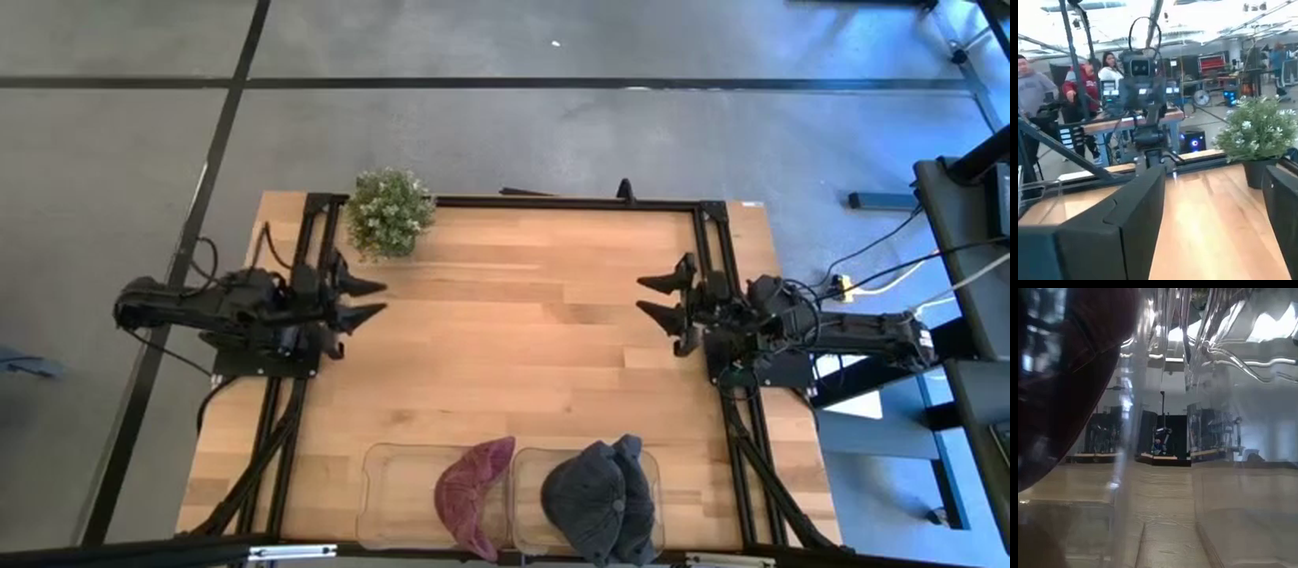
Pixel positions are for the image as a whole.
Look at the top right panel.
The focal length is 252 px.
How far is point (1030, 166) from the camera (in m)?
0.718
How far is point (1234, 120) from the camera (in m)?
0.573
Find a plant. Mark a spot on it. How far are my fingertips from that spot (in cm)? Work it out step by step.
Where the fingertips would meet: pixel (1216, 183), depth: about 10.9 cm
Plant: pixel (1261, 133), depth: about 54.1 cm
Forward = object depth - fingertip depth = 54.1 - 10.9 = 43.2 cm
Right of the fingertips: about 14.0 cm
Down from the fingertips: about -3.3 cm
Straight-line distance = sqrt(forward^2 + right^2 + down^2) = sqrt(43.2^2 + 14.0^2 + (-3.3)^2) = 45.5 cm
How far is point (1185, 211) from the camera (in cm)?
56.4
